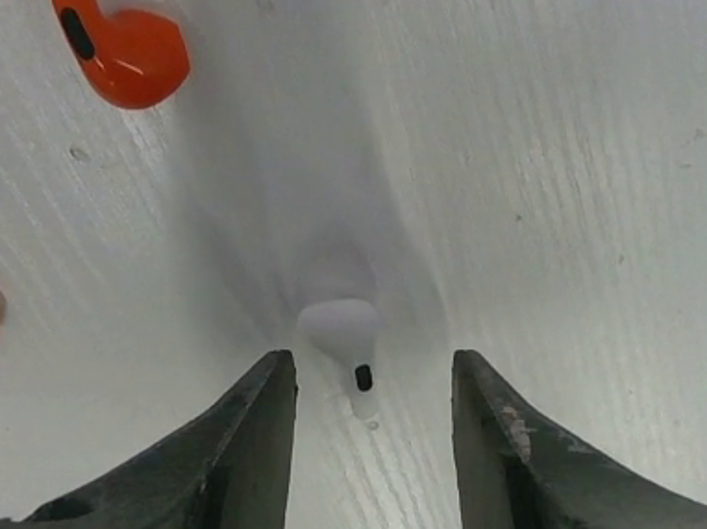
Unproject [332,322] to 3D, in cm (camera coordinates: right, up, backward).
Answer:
(-0.4, -1.2, -15.3)

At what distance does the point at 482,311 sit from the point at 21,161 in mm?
94

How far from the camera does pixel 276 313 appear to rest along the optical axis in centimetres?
15.1

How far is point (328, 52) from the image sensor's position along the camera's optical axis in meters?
0.124

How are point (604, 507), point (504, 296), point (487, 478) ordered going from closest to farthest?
point (604, 507) → point (487, 478) → point (504, 296)

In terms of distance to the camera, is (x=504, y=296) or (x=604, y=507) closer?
(x=604, y=507)

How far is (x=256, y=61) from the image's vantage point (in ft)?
0.409

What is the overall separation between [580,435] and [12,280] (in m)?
0.132

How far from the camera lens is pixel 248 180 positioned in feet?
0.445

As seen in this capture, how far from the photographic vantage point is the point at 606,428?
0.173m

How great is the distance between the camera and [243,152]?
5.22 inches

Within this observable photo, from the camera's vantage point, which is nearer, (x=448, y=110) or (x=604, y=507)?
(x=604, y=507)

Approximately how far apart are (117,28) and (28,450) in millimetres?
102

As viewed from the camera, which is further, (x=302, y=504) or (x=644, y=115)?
(x=302, y=504)

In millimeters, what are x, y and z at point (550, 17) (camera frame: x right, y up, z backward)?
(34, 43, -123)

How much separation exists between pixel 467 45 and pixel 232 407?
0.238 feet

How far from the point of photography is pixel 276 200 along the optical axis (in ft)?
0.452

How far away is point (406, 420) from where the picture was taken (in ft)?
0.551

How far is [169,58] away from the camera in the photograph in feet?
0.384

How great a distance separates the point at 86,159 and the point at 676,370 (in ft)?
0.445

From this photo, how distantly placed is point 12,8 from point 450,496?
14.3cm

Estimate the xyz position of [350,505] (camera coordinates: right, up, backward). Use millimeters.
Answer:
(-1, -61, -182)

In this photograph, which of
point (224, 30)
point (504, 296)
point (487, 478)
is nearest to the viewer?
point (487, 478)
